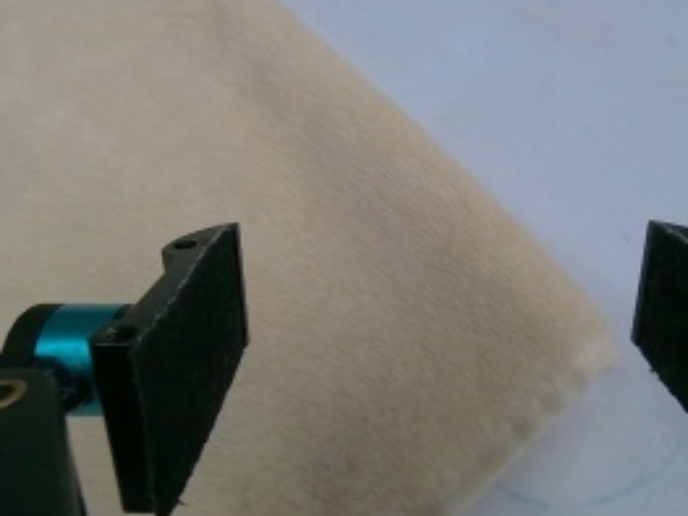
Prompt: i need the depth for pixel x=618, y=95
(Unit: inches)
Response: The camera is 7.7in from pixel x=618, y=95.

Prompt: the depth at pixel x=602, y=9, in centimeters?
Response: It's about 21.5cm away.

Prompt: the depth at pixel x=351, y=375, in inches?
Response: About 5.9in from the camera.

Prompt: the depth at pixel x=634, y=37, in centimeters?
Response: It's roughly 20.8cm from the lens.

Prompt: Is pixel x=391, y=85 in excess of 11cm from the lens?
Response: yes

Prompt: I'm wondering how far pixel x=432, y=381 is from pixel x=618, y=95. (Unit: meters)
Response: My estimate is 0.127m.

